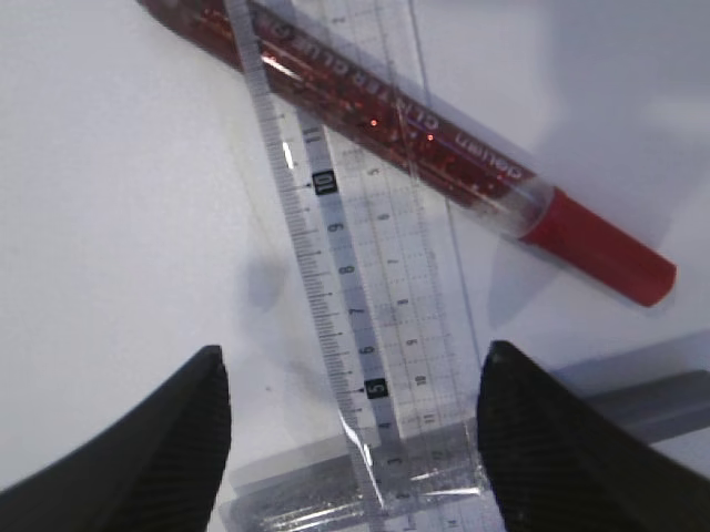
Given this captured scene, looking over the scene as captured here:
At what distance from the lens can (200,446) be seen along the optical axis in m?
0.098

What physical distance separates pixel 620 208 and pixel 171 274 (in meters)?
0.110

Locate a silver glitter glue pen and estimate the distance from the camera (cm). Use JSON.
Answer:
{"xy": [334, 488], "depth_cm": 14.2}

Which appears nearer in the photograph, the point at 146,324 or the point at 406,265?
the point at 406,265

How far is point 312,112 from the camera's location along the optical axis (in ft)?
0.368

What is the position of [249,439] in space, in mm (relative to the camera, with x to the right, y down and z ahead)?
(-30, 54, 151)

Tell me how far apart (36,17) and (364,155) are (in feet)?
0.268

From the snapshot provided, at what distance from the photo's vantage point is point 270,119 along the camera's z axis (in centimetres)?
11.2

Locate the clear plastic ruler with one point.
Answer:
[366, 334]

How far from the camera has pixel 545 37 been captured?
0.387 feet

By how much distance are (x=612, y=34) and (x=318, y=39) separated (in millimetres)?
62

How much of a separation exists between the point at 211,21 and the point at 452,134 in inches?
2.13

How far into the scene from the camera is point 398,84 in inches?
4.58

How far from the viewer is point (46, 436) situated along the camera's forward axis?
0.511 ft

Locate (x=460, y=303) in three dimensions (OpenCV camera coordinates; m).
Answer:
(0.026, 0.014, 0.135)

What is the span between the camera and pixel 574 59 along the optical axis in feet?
0.389

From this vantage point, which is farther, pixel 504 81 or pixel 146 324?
pixel 146 324

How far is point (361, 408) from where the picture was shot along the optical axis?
131mm
